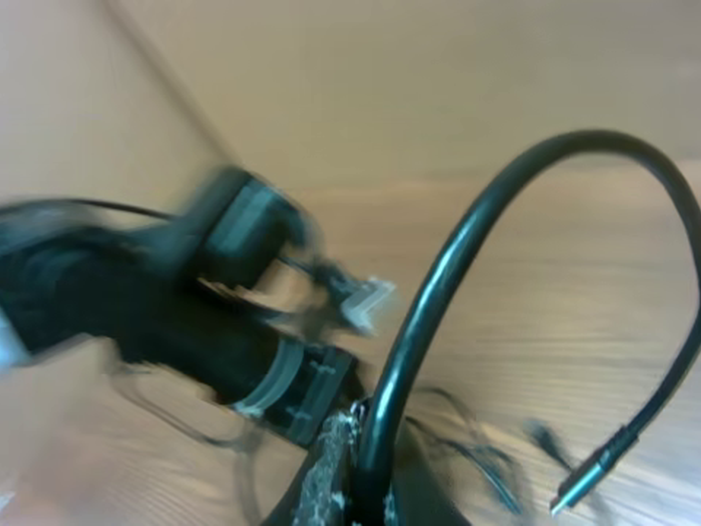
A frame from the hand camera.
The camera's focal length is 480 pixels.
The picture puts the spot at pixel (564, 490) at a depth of 0.376 m.
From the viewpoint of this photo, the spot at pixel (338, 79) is 0.698 m away.
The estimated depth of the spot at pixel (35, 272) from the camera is 0.221 m.
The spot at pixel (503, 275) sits 0.551 m from the camera.
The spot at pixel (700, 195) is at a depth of 0.480 m.
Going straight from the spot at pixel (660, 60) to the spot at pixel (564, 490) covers 0.433 m.
